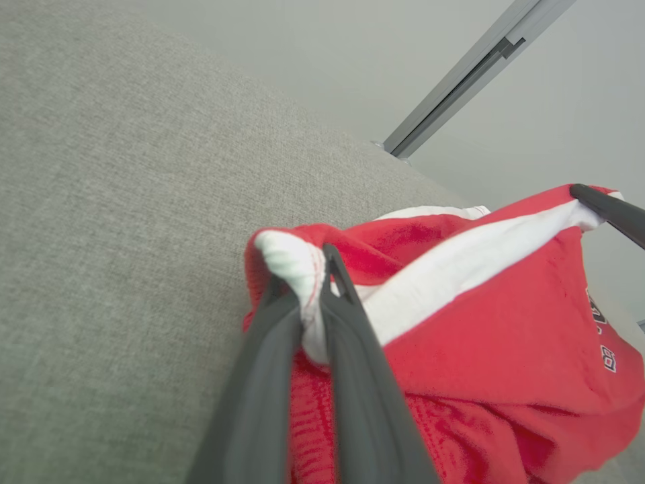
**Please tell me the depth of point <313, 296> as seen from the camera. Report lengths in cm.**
About 8.1 centimetres.

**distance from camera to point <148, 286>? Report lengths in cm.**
About 12.0 centimetres.

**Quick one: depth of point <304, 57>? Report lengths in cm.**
About 51.7 centimetres.

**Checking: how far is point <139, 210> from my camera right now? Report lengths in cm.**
About 13.5 centimetres.

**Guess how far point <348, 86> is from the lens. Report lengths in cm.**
About 55.1 centimetres.

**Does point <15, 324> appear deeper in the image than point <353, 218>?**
No.

